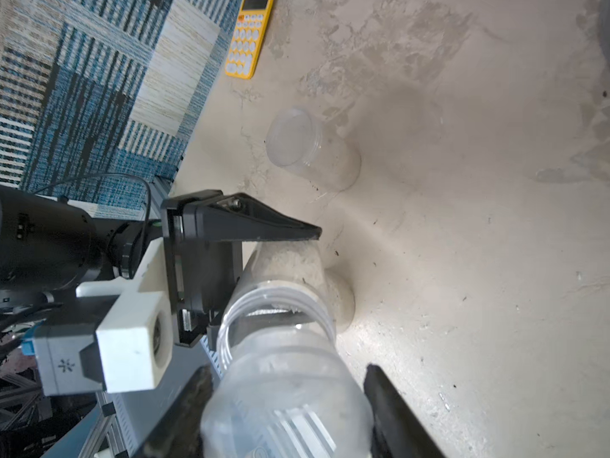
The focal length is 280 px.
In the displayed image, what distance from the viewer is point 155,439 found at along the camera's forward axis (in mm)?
64

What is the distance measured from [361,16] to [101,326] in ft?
1.53

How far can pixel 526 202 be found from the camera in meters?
0.29

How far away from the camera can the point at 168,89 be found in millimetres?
620

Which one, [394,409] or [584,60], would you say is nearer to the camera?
[394,409]

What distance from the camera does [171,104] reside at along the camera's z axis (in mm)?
644

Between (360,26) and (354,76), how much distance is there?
2.71 inches

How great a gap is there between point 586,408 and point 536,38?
31.8 centimetres

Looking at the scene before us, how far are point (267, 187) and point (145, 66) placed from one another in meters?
0.37

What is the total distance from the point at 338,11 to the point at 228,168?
0.992 feet

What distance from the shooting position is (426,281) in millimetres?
333

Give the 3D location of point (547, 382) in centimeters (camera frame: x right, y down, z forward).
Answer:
(21.6, 12.7, 27.1)

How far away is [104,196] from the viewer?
657mm

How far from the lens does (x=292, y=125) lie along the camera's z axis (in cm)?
30.5

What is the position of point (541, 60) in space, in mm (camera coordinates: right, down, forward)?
(231, -154, 293)

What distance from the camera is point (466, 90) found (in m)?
0.33

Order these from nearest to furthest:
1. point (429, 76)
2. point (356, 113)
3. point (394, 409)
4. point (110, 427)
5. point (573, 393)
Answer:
1. point (394, 409)
2. point (573, 393)
3. point (429, 76)
4. point (356, 113)
5. point (110, 427)

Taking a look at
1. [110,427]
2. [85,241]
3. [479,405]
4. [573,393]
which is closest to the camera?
[85,241]

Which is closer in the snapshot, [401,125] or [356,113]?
[401,125]

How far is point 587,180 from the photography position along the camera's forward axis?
268 millimetres

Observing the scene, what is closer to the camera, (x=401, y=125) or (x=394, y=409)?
(x=394, y=409)

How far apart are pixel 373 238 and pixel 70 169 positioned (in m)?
0.64

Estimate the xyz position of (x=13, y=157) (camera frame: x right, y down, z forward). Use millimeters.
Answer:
(-555, -126, 505)
